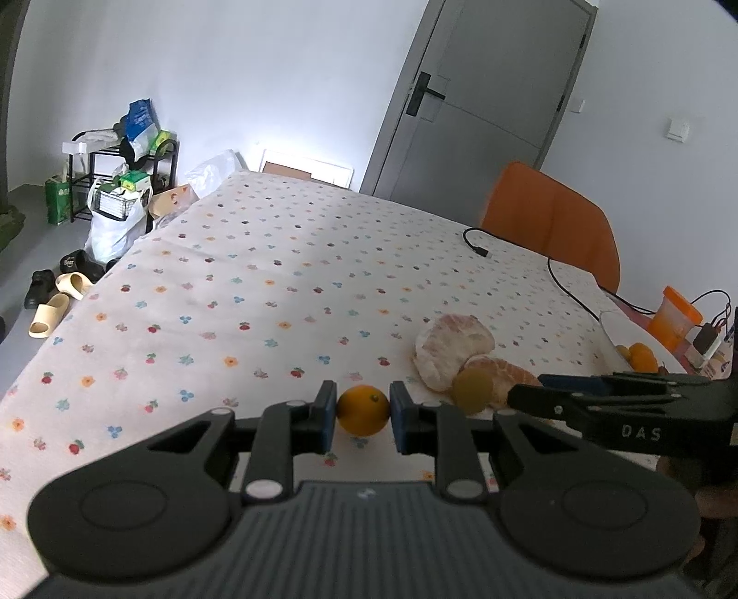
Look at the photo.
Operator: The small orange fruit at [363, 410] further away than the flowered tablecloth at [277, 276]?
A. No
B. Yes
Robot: A
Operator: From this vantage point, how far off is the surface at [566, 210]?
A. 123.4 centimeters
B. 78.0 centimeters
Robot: B
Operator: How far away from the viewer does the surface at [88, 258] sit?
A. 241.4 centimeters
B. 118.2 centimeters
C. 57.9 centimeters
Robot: B
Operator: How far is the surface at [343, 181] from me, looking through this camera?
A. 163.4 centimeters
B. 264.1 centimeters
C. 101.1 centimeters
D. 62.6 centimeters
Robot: A
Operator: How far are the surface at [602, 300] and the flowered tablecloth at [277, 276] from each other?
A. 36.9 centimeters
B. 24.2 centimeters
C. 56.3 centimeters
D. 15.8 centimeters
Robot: C
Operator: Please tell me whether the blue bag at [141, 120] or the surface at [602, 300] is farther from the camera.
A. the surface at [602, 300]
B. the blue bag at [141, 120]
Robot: B
